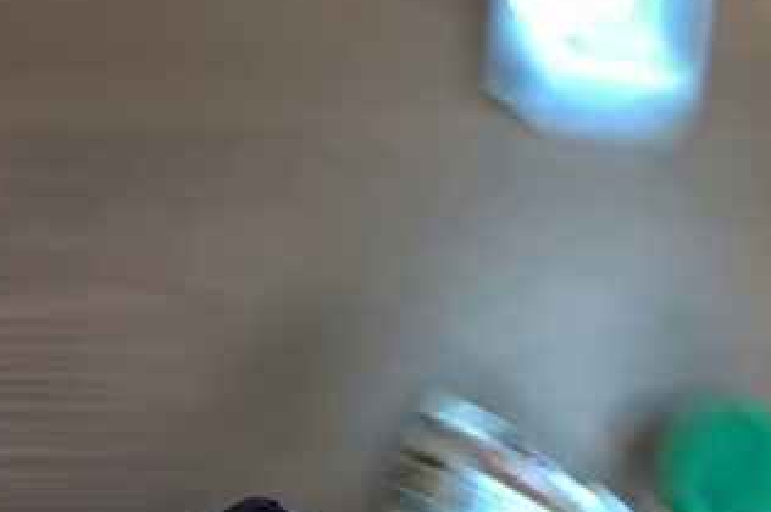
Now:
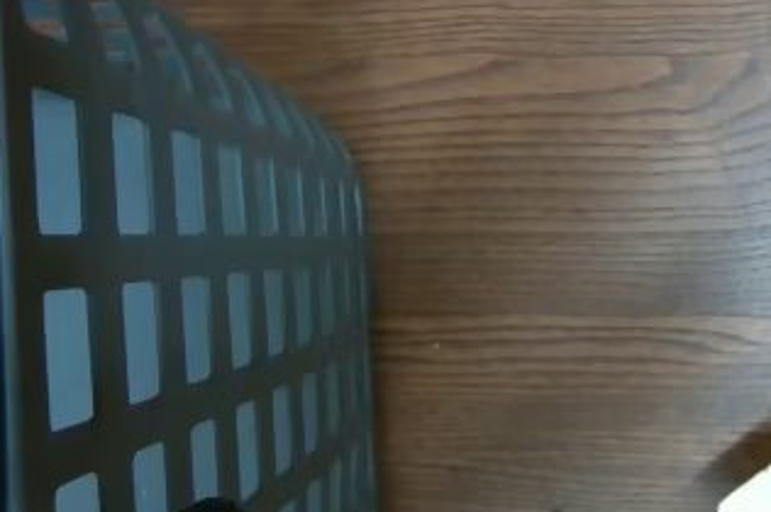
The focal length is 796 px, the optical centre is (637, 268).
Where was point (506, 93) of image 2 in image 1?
[2, 316]
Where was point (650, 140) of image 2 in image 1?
[153, 366]
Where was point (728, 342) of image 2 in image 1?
out of view
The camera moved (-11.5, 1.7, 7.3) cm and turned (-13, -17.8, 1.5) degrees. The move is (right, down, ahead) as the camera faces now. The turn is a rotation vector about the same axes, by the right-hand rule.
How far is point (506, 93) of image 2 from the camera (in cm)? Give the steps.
Same point in image 1: (2, 316)
Lens distortion: too large to triangulate
Depth ≈ 37.8 cm
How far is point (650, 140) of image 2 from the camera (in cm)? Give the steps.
Same point in image 1: (153, 366)
Lens distortion: small
Without the rotation = (153, 366) rotated by (13, 17.8, -1.5) degrees = (447, 190)
Parallax in x = 447 - 650 = -203 px
Pixels from centre = 447 - 637 = -190 px
Depth = (focal length · move right - pixels from centre · move ahead) / parallax = (796 · (-11.5) - (-190) · 7.3) / (-203) = (-9154 - (-1387)) / (-203) = -7767 / (-203) = 38.3 cm
